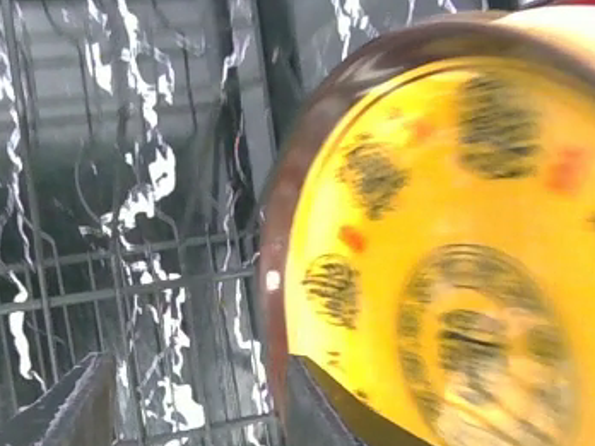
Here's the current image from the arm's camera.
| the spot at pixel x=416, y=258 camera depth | 7 inches |
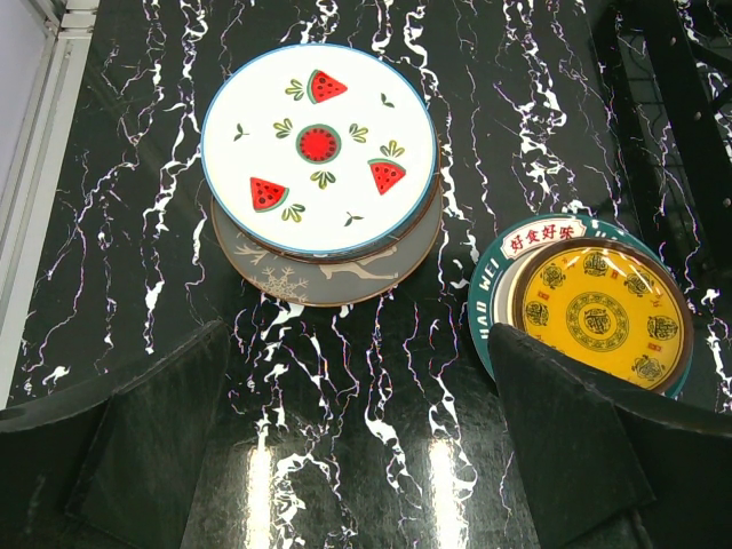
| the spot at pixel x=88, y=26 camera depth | 21 inches |
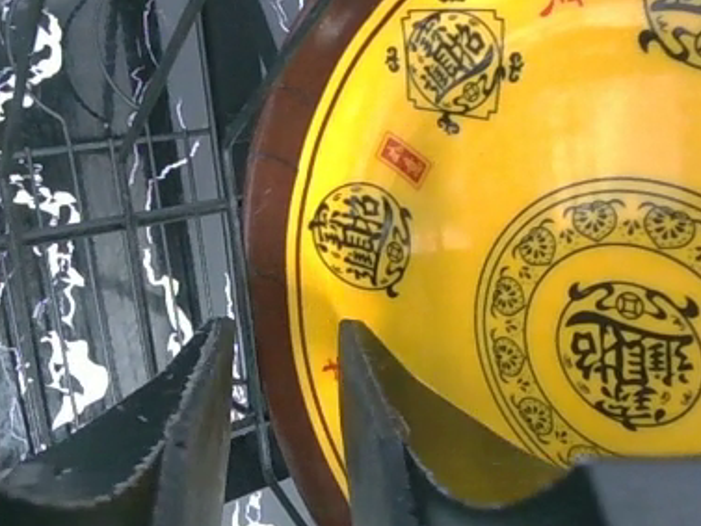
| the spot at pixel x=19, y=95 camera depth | 12 inches |
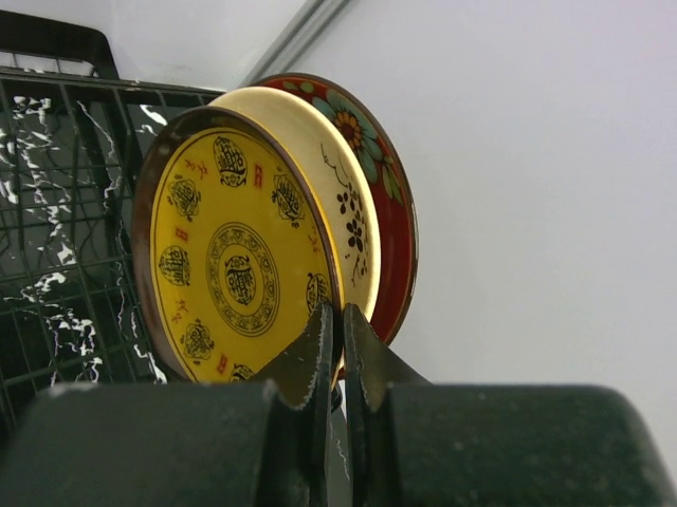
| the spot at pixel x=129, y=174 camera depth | 17 inches |
